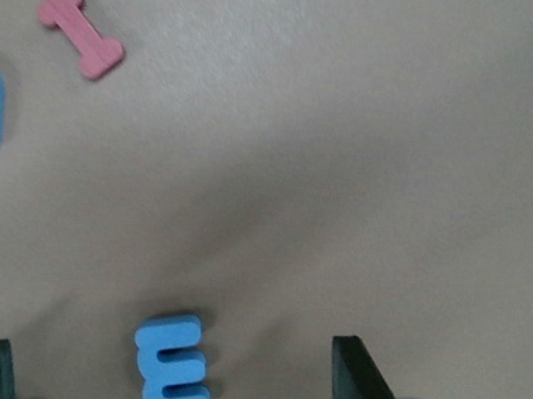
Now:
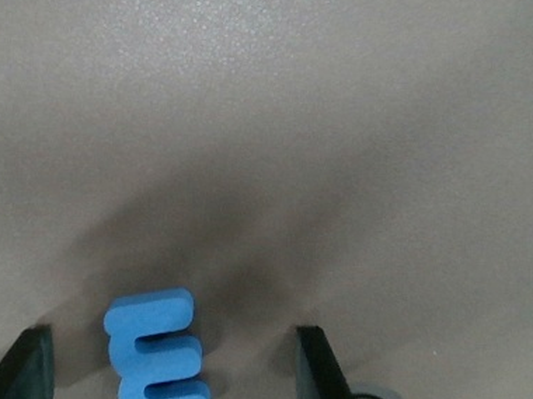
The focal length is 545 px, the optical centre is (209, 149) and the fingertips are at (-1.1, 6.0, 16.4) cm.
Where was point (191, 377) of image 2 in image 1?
[197, 382]
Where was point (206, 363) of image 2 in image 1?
[209, 371]
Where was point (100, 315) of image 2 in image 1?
[131, 332]
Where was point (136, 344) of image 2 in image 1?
[158, 355]
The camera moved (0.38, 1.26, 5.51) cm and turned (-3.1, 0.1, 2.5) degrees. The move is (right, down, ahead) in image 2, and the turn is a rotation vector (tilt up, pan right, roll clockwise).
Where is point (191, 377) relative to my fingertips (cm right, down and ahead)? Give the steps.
In image 1: (197, 382)
Lens distortion: small
Corrected for the turn = (197, 382) rotated by (3.1, -0.1, -2.5) degrees = (206, 348)
Parallax in y = 348 − 377 = -29 px
Pixels from centre = 348 − 149 = 199 px
Depth = (focal length × move down − pixels from centre × move ahead) ÷ parallax = (545 × 1.26 − 199 × 5.51) ÷ (-29) = (686.7 − 1096.49) ÷ (-29) = -409.79 ÷ (-29) = 14.1 cm
Right of the camera = (x − centre x) × depth ÷ focal length = (191 − 209) × 14.1 ÷ 545 = -0.5 cm
Down from the camera = (y − centre y) × depth ÷ focal length = (377 − 149) × 14.1 ÷ 545 = 5.9 cm
From the fingertips = (right, down, depth) − fingertips = (-0.5, 5.9, 14.1) − (-1.1, 6.0, 16.4) = (0.6, -0.1, -2.3) cm
If I closed now, would that point be between the fingertips? yes
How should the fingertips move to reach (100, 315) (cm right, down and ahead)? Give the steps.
In image 1: (131, 332)
Lens distortion: small
Corrected for the turn = (131, 332) rotated by (3.1, -0.1, -2.5) degrees = (139, 303)
Parallax in x = 139 − 100 = 39 px
Pixels from centre = 139 − 209 = -70 px
Depth = (focal length × move right − pixels from centre × move ahead) ÷ parallax = (545 × 0.38 − (-70) × 5.51) ÷ 39 = (207.1 − (-385.7)) ÷ 39 = 592.8 ÷ 39 = 15.2 cm
Right of the camera = (x − centre x) × depth ÷ focal length = (100 − 209) × 15.2 ÷ 545 = -3.0 cm
Down from the camera = (y − centre y) × depth ÷ focal length = (315 − 149) × 15.2 ÷ 545 = 4.6 cm
From the fingertips = (right, down, depth) − fingertips = (-3.0, 4.6, 15.2) − (-1.1, 6.0, 16.4) = (-1.9, -1.4, -1.2) cm
If I closed now, would that point be between the fingertips? maybe
